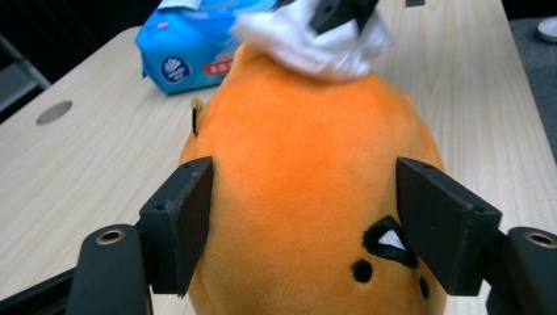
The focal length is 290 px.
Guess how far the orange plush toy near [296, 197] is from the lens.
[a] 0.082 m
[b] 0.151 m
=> [a] 0.082 m
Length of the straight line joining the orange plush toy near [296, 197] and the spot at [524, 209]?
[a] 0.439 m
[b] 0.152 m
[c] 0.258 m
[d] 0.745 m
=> [b] 0.152 m
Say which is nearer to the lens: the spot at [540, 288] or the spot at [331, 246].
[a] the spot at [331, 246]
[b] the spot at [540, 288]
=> [b] the spot at [540, 288]
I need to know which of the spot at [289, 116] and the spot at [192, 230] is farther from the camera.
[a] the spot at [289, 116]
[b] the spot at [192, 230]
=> [a] the spot at [289, 116]
